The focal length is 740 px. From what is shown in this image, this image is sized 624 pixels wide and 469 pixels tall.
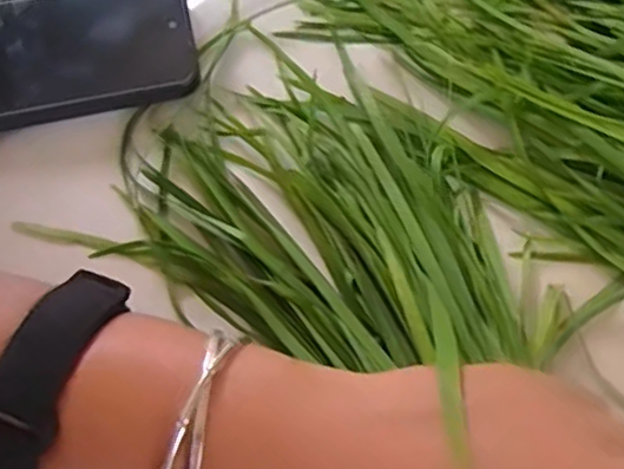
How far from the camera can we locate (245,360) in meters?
0.232

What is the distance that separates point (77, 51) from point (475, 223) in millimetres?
209

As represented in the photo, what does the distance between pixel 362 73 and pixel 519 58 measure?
7.5 centimetres

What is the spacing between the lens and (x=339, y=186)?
33.2 centimetres

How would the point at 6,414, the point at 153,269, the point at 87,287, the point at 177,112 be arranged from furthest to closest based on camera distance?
the point at 177,112 > the point at 153,269 > the point at 87,287 > the point at 6,414

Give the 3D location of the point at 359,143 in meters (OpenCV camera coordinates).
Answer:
(0.022, -0.042, 0.343)

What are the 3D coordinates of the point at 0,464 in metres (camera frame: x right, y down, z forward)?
(-0.094, 0.070, 0.220)

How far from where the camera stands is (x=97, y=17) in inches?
14.47

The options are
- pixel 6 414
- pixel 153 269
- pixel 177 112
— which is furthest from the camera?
pixel 177 112

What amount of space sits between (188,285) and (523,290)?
0.143 metres

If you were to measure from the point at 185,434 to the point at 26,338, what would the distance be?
0.060m

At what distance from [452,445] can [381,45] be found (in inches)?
9.03

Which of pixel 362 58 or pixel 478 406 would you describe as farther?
pixel 362 58

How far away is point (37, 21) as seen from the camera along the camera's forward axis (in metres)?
0.368

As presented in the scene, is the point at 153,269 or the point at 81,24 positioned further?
the point at 81,24

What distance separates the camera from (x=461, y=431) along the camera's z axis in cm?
21.8

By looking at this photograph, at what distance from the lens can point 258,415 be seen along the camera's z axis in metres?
0.218

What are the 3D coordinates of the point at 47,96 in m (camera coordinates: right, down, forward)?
(-0.127, -0.066, 0.348)

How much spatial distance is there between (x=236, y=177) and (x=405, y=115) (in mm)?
85

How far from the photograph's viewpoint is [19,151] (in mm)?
345

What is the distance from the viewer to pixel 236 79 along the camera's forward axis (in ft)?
1.219

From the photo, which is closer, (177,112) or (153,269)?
(153,269)

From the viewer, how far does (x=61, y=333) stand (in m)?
0.233
